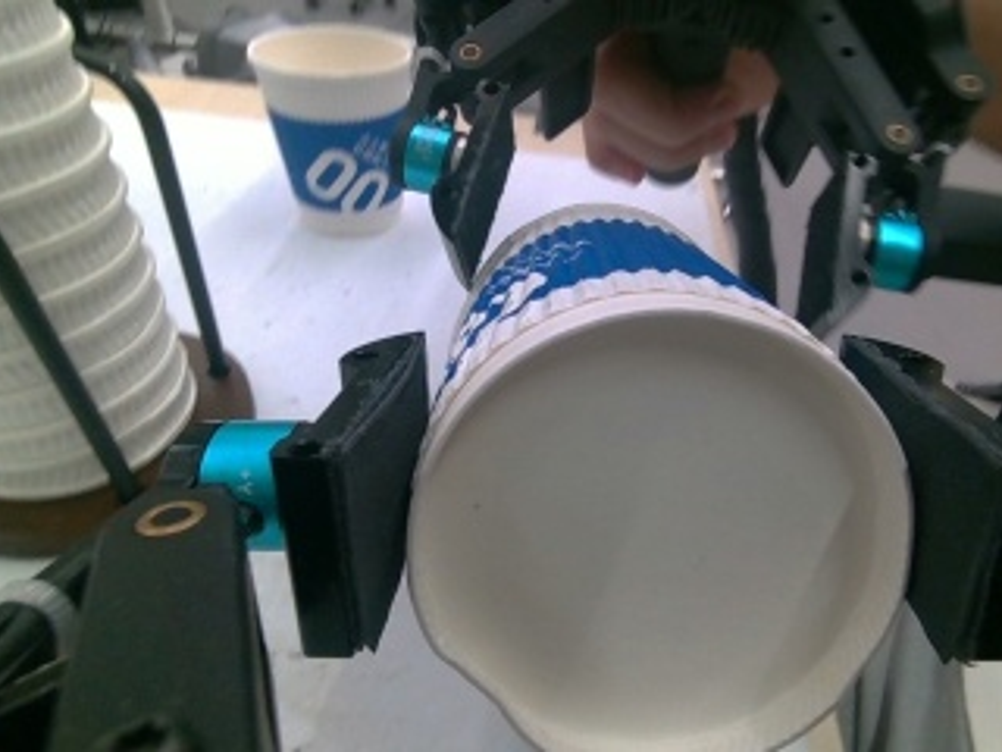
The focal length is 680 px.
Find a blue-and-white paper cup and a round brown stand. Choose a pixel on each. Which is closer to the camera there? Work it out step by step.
Blue-and-white paper cup: at (659, 524), depth ≈ 7.7 cm
Round brown stand: at (10, 527), depth ≈ 21.2 cm
Comparison: 7.7 < 21.2
Closer to the camera: blue-and-white paper cup
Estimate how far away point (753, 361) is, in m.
0.070
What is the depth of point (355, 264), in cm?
35.9
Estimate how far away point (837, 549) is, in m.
0.078
